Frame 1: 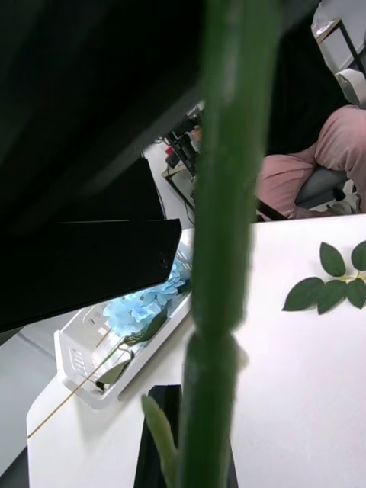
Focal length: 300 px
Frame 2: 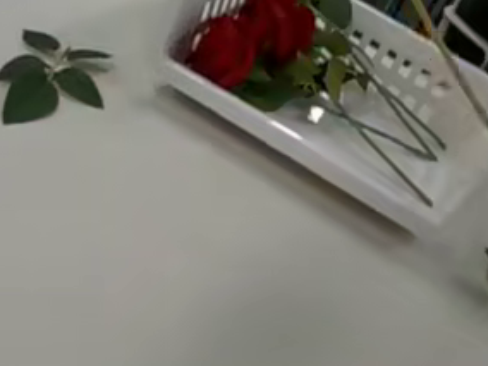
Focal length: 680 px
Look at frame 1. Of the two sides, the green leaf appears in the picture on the right.
